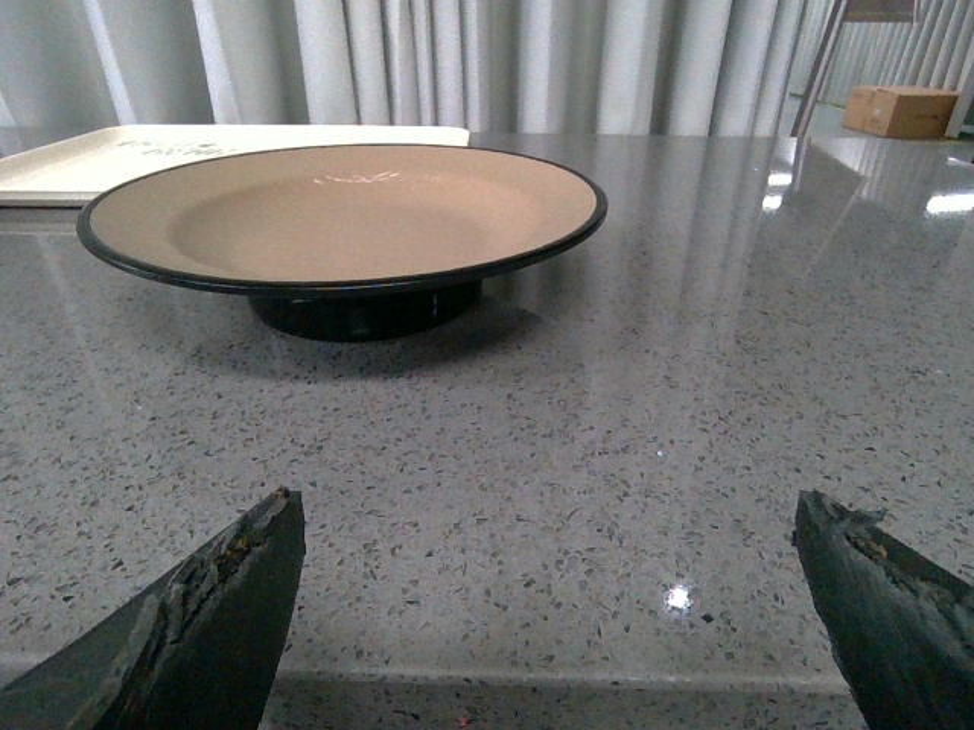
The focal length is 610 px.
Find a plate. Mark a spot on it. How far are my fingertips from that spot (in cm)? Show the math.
Where the fingertips would meet: at (535, 508), depth ≈ 10.0 cm
Plate: at (343, 212), depth ≈ 33.9 cm
Ahead = object depth − fingertip depth = 33.9 − 10.0 = 23.9 cm
Right of the fingertips ≈ -8.9 cm
Down from the fingertips ≈ -11.2 cm
Straight-line distance = √(ahead² + right² + down²) = √(23.9² + (-8.9)² + (-11.2)²) = 27.9 cm
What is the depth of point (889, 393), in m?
0.222
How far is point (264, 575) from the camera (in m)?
0.087
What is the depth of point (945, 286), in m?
0.310
